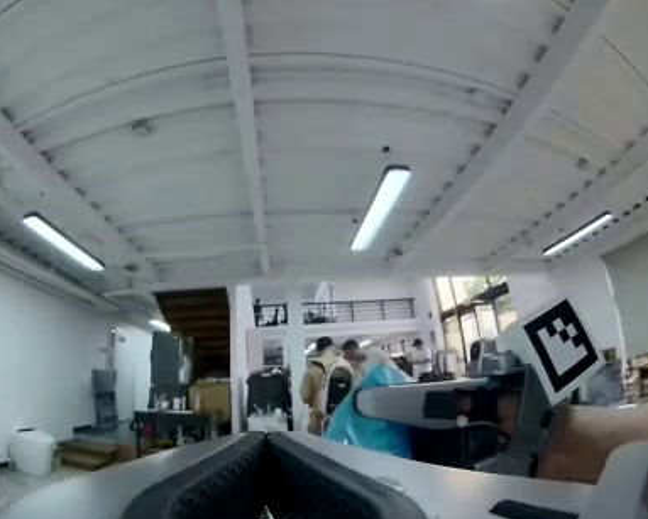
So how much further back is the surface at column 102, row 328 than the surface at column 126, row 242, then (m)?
1.02 meters.

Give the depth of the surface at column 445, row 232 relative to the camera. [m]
3.52 meters.

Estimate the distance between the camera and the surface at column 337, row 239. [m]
3.39 meters.

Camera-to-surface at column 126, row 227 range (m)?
2.30 meters.

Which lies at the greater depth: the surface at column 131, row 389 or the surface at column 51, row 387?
The surface at column 131, row 389.

